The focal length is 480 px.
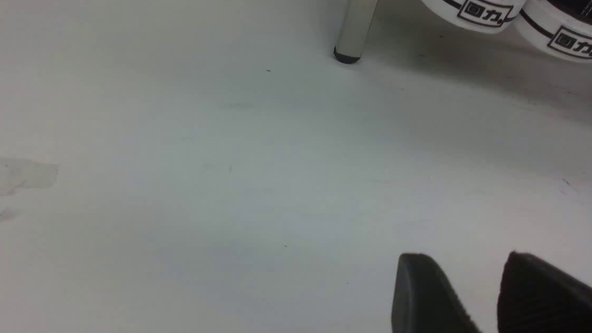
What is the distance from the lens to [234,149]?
0.293 meters

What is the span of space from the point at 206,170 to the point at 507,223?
0.186 meters

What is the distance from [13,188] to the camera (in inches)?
9.46

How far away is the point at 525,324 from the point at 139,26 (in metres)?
0.337

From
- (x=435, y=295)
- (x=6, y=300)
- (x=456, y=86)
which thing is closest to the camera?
(x=435, y=295)

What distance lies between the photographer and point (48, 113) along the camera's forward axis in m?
0.281

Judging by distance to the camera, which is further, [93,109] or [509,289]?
[93,109]

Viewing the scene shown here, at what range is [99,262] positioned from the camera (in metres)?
0.222

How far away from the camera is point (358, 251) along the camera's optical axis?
0.259m

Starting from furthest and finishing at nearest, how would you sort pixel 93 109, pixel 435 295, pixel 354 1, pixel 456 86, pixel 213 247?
1. pixel 456 86
2. pixel 354 1
3. pixel 93 109
4. pixel 213 247
5. pixel 435 295

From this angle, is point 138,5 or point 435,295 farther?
point 138,5

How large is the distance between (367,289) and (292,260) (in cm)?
4.1

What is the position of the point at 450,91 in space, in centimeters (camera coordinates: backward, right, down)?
(-38.9, 12.4, -6.0)

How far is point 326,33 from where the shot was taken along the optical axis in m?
0.411

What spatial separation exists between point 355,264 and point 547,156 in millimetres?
193

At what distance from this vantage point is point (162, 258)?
0.230m

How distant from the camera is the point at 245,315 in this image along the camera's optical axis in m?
0.220

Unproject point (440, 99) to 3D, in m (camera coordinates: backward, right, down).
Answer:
(-0.379, 0.113, -0.053)

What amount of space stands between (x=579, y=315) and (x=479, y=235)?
203 millimetres

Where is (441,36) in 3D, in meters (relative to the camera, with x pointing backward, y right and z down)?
(-0.451, 0.135, -0.121)

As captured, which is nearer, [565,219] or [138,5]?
[565,219]

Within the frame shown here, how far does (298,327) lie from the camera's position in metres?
0.221

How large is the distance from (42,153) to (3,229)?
0.168 ft
